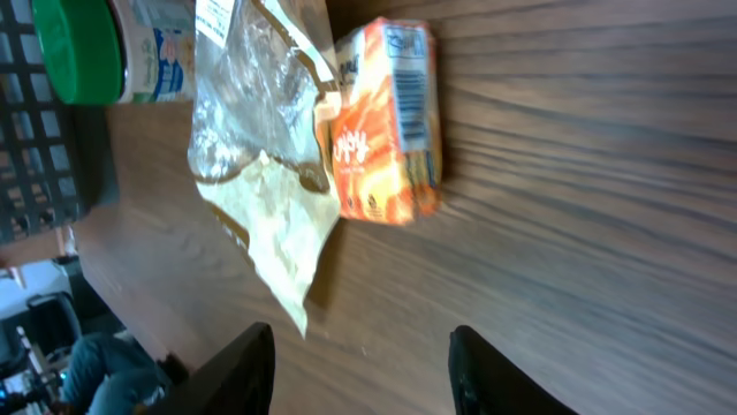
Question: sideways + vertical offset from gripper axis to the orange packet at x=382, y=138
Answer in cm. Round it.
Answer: Right: 1cm, then up: 4cm.

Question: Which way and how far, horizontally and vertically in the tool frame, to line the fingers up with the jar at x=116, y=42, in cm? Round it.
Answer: Left: 14cm, then up: 7cm.

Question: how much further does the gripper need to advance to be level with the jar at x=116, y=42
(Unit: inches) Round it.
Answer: 6in.

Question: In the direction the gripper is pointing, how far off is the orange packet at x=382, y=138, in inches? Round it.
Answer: 3in.

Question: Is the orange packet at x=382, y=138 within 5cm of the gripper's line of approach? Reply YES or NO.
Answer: YES.

